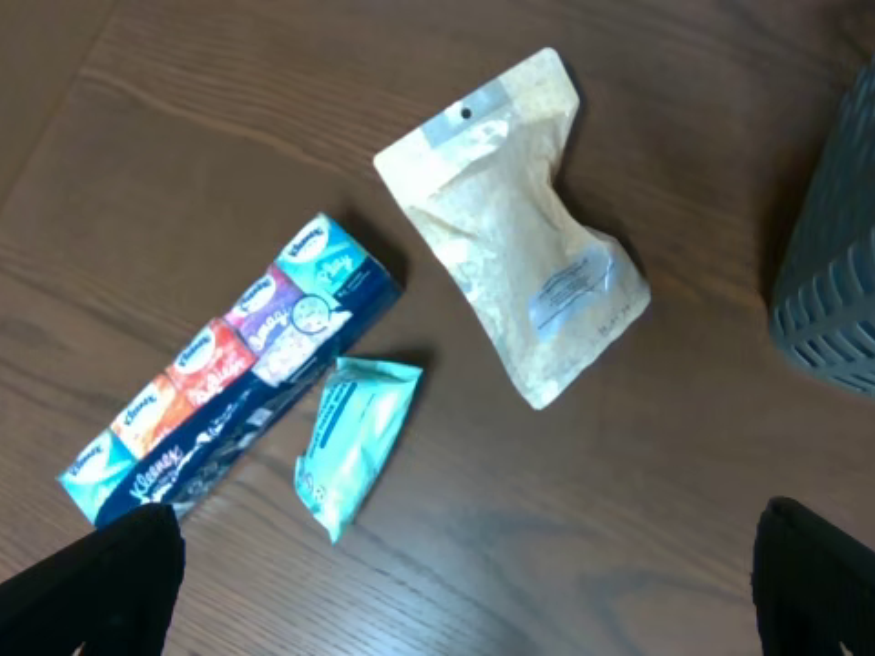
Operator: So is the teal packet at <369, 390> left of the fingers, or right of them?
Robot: left
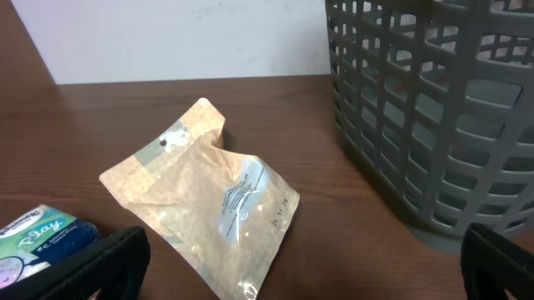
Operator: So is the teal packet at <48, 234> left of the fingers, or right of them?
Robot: left
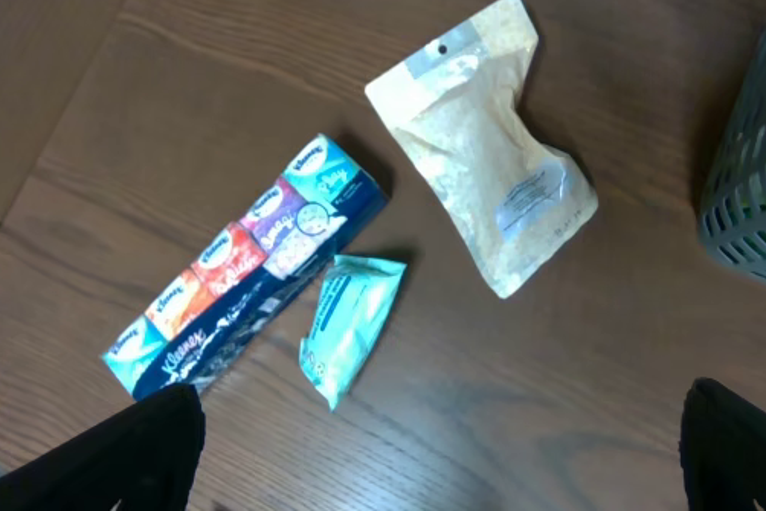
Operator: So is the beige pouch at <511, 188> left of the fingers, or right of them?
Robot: right
